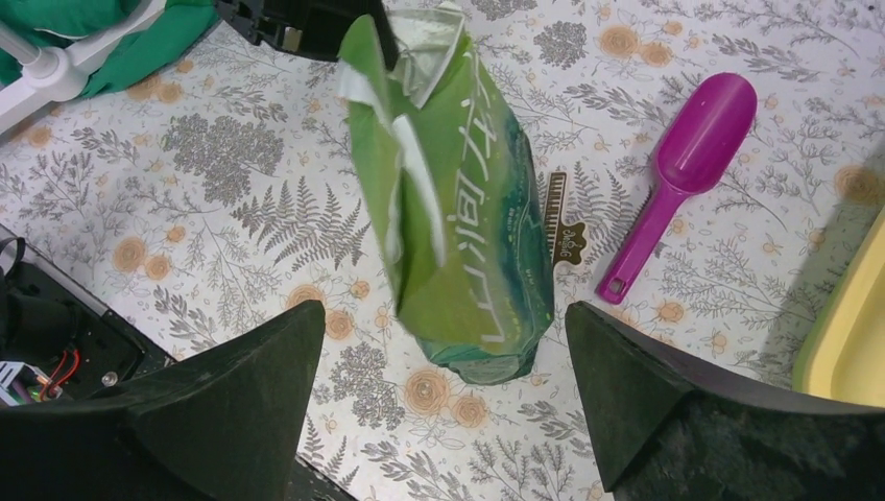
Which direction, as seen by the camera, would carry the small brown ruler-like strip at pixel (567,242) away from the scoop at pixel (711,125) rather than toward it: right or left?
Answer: left
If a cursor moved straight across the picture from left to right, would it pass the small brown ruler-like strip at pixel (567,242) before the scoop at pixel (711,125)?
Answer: yes
